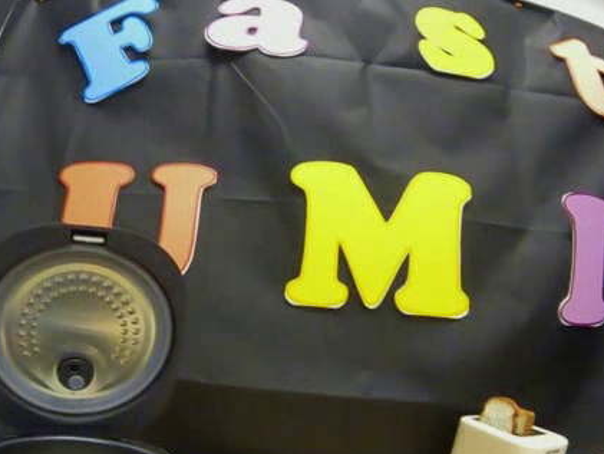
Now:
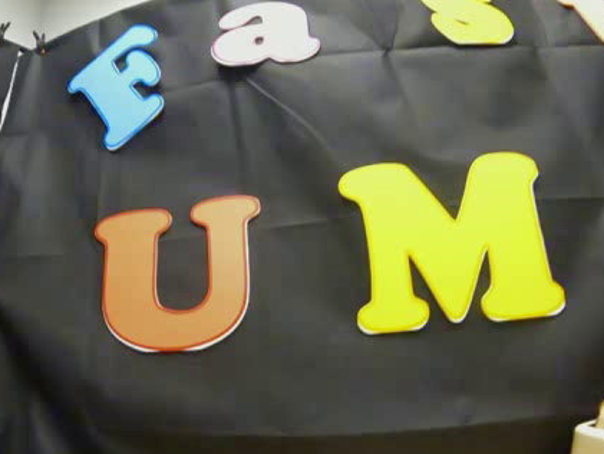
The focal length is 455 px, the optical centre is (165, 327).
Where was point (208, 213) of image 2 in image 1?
[169, 176]
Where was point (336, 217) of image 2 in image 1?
[282, 200]
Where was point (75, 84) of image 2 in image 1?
[66, 36]
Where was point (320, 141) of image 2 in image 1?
[283, 131]
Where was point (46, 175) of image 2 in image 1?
[21, 116]
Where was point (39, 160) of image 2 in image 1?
[17, 101]
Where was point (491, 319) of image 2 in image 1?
[401, 311]
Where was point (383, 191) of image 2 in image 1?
[329, 185]
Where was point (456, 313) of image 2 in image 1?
[372, 301]
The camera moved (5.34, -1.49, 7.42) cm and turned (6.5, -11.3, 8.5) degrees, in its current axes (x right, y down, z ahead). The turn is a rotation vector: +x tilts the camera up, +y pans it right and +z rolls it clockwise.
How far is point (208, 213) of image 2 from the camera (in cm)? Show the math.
In image 1: (169, 176)
Lens distortion: too large to triangulate
Depth by eye ≈ 76.4 cm
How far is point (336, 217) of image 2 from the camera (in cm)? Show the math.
In image 1: (282, 200)
Lens distortion: too large to triangulate
Depth by eye ≈ 65.9 cm
